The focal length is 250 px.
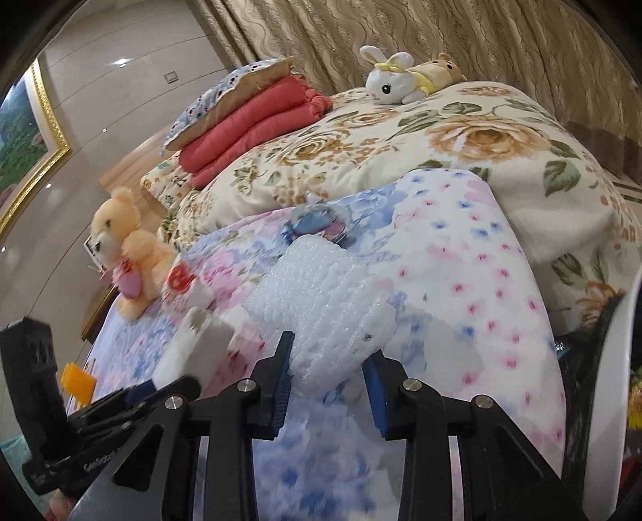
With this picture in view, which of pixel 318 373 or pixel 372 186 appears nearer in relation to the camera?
pixel 318 373

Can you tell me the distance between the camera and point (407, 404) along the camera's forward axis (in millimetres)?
70

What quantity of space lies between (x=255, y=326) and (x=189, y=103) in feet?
5.540

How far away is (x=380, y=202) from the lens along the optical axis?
26.2 cm

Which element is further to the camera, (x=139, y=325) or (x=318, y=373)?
(x=139, y=325)

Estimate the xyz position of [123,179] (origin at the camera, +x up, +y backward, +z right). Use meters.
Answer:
(0.471, -0.840, -0.996)

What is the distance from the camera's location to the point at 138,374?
24.2 cm

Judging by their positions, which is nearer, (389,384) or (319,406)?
(389,384)

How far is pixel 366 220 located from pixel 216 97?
76.9 cm

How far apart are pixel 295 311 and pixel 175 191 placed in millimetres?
1164

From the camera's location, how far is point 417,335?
0.141m

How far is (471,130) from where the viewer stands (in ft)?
0.839

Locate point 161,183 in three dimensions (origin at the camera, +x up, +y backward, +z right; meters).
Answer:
(0.432, -0.913, -0.774)

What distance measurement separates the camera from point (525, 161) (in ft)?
0.658

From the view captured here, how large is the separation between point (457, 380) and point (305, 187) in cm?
37.8

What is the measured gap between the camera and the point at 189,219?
2.509 feet

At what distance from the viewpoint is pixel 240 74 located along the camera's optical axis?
56.9 cm
